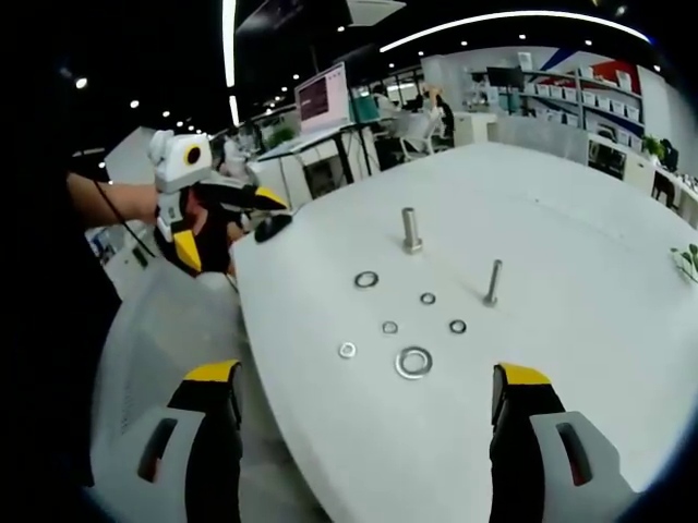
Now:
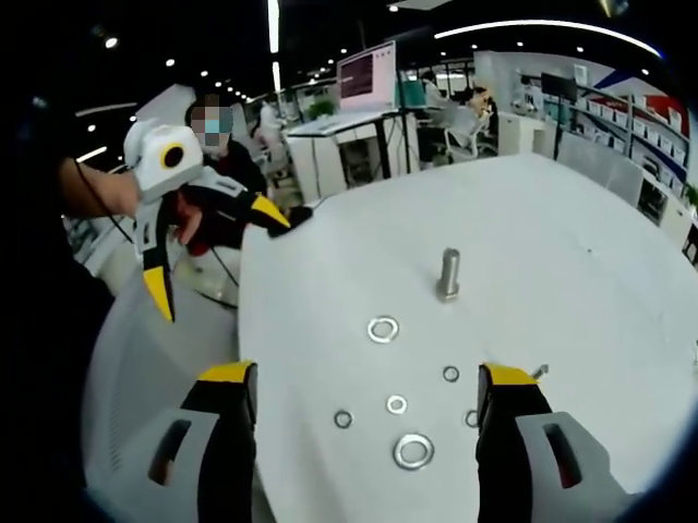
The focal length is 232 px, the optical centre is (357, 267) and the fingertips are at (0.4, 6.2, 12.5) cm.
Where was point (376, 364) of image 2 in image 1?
[366, 304]
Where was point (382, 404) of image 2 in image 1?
[378, 330]
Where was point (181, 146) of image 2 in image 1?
[199, 147]
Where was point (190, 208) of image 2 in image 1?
[197, 208]
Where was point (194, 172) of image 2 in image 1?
[205, 172]
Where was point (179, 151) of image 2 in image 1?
[197, 151]
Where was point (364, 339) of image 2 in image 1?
[351, 288]
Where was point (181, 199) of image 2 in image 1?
[191, 198]
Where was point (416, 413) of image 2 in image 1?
[408, 332]
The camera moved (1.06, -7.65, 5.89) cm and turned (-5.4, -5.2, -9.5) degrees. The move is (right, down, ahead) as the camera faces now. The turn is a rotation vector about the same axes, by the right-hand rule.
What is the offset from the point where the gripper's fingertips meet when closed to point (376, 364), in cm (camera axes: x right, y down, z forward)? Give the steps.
Match in image 1: (366, 304)
Lens distortion: too large to triangulate
Estimated depth ≈ 22.0 cm
Right of the camera ≈ 1.9 cm
Down from the camera ≈ 9.9 cm
Offset = (right, down, depth) − fingertips = (1.9, 9.9, 22.0) − (0.4, 6.2, 12.5) = (1.5, 3.7, 9.5) cm
Between the fingers? no
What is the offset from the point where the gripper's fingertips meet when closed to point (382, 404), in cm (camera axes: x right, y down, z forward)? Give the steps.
Match in image 1: (378, 330)
Lens distortion: too large to triangulate
Estimated depth ≈ 18.6 cm
Right of the camera ≈ 2.3 cm
Down from the camera ≈ 12.7 cm
Offset = (right, down, depth) − fingertips = (2.3, 12.7, 18.6) − (0.4, 6.2, 12.5) = (1.9, 6.5, 6.1) cm
Between the fingers? no
